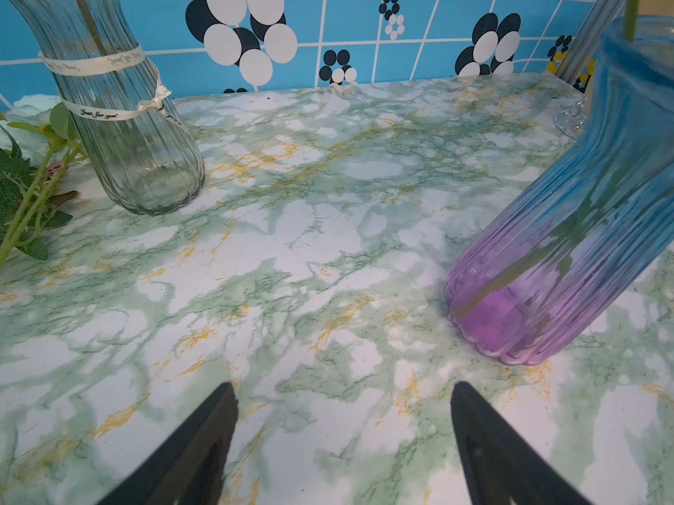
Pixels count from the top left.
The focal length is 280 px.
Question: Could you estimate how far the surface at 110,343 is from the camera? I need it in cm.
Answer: 24.7 centimetres

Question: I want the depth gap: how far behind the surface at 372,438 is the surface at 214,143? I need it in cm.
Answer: 19.4 centimetres

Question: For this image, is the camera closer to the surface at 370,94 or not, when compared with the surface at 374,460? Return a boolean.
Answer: false

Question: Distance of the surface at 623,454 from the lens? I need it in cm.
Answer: 22.8 centimetres

